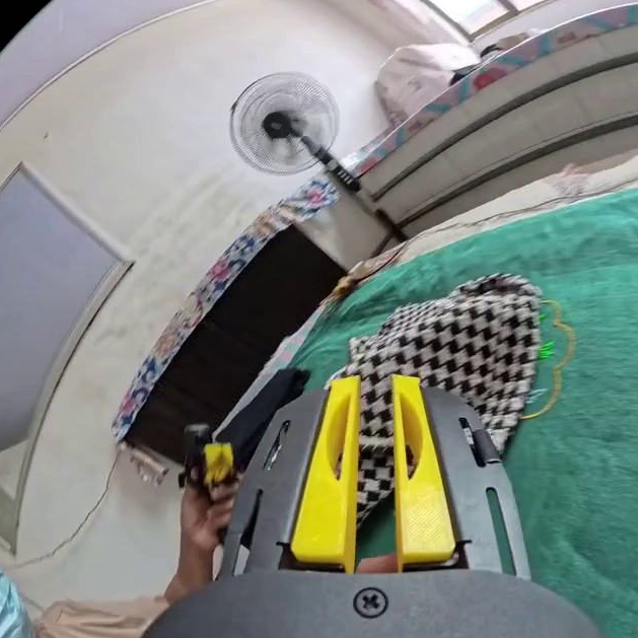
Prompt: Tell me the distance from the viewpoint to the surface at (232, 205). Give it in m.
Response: approximately 1.535m

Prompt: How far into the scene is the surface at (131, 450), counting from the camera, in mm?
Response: approximately 1118mm

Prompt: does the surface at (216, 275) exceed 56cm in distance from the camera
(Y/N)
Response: Y

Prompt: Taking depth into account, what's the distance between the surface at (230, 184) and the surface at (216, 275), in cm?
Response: approximately 57.3cm

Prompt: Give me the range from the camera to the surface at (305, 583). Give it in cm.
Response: approximately 3.9cm

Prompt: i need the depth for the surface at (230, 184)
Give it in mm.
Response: approximately 1554mm

